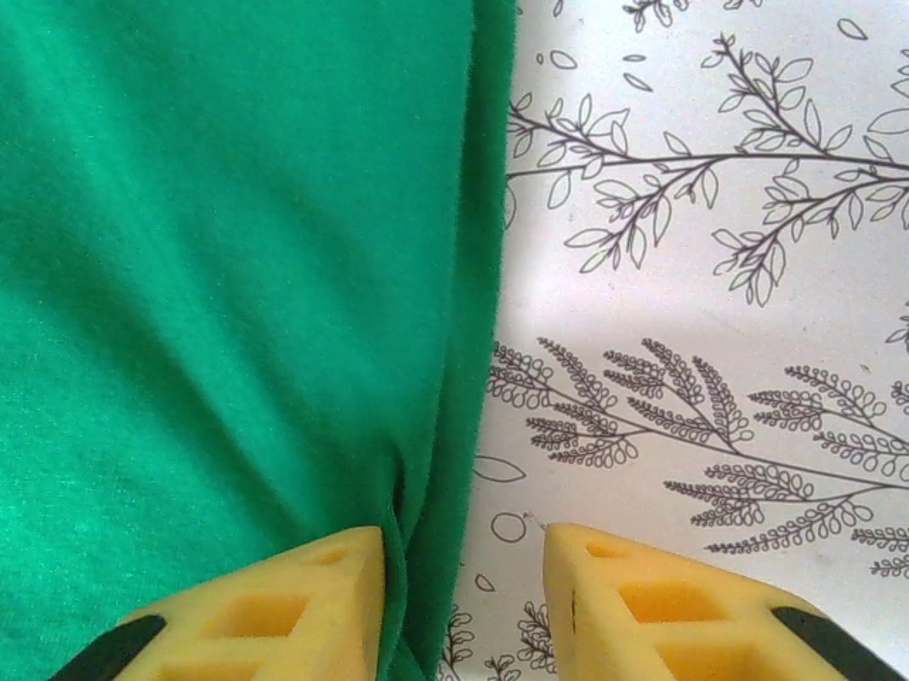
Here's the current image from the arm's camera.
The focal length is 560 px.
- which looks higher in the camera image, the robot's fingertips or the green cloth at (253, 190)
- the green cloth at (253, 190)
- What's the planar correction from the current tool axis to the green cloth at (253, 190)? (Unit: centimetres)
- 3.9 centimetres left, 5.3 centimetres up
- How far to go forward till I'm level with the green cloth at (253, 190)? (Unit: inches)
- about 1.4 inches
